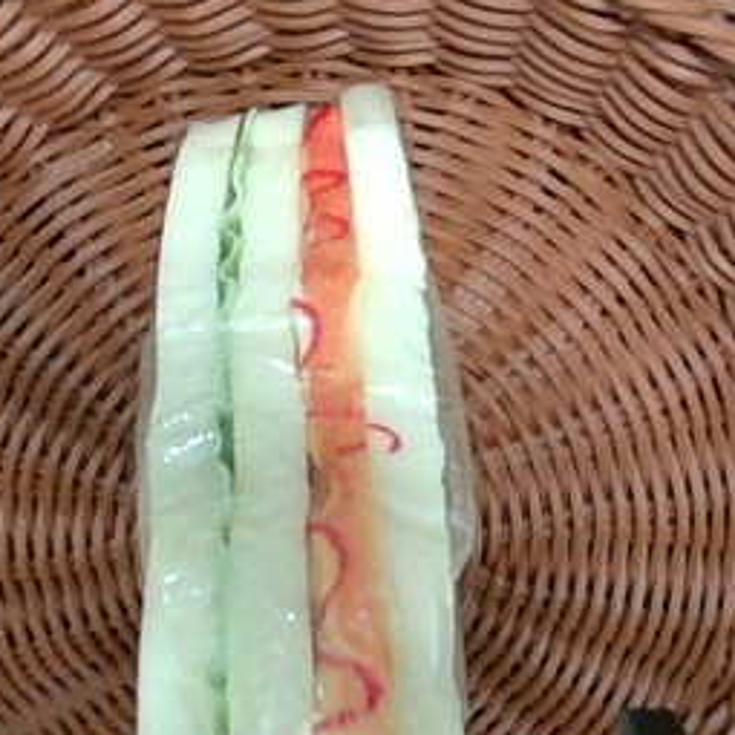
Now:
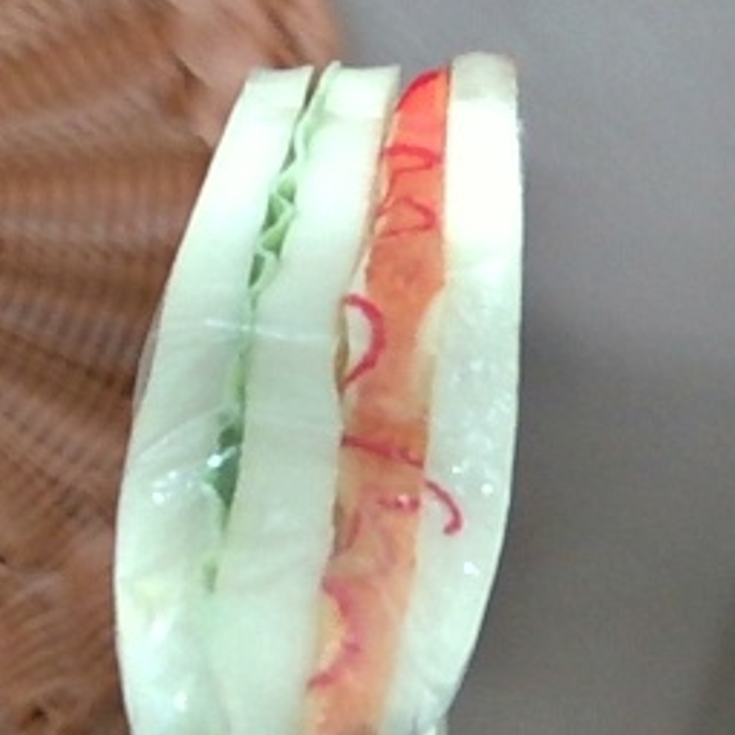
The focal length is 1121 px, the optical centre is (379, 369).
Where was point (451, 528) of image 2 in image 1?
moved
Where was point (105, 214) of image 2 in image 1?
[662, 594]
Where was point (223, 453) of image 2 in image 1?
moved
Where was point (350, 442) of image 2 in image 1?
moved
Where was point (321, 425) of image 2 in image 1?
moved
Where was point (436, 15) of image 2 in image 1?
out of view
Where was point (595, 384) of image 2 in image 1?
out of view
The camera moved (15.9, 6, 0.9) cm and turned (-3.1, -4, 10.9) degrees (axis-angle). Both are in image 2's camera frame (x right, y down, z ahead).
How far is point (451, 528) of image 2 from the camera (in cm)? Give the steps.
In image 1: it moved, so can't triangulate
Estimated depth ≈ 13.7 cm
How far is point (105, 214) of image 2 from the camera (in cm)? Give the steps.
In image 1: (662, 594)
Lens distortion: small
Without the rotation = (662, 594) rotated by (3.1, 4, -10.9) degrees = (776, 470)
Disparity in x = 776 − 105 = 671 px
Pixels from centre = 776 − 379 = 397 px
Depth = (focal length × move right − pixels from centre × move ahead) / disparity = (1121 × 15.9 − 397 × 0.9) / 671 = (17823.9 − 357.3) / 671 = 17466.6 / 671 = 26.0 cm
